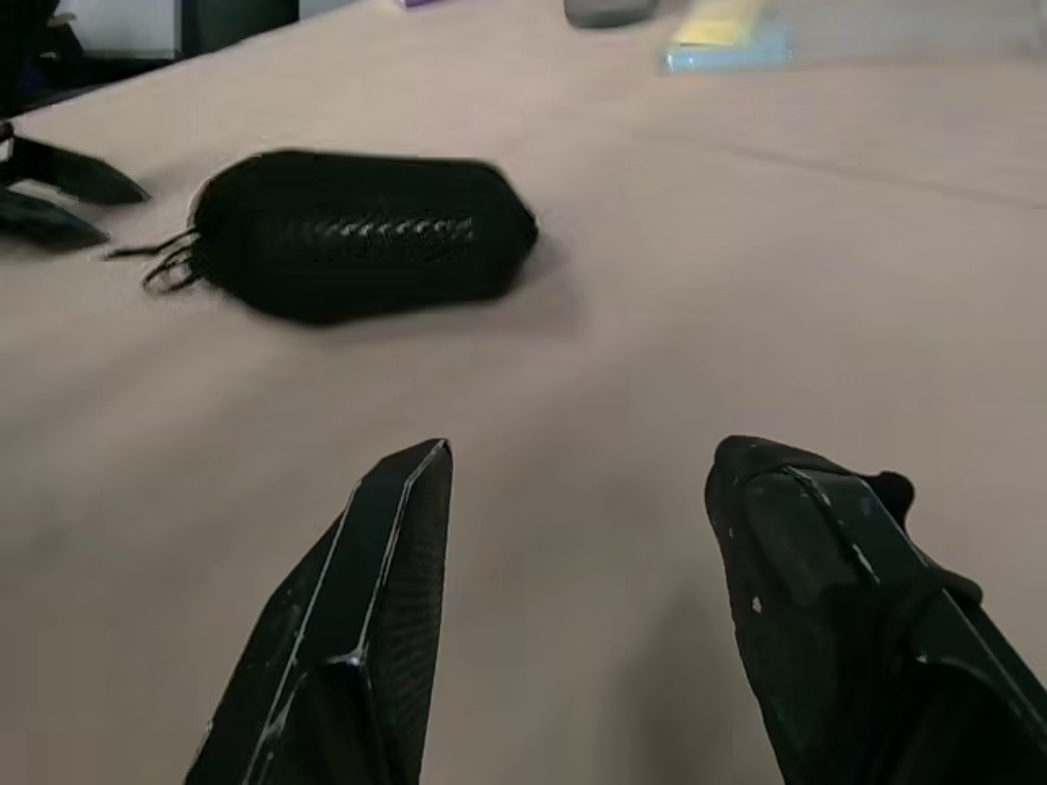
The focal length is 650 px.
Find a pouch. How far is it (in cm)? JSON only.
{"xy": [362, 229], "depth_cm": 22.5}
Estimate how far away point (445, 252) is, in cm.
22.7
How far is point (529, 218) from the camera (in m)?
0.24
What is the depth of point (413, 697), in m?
0.07
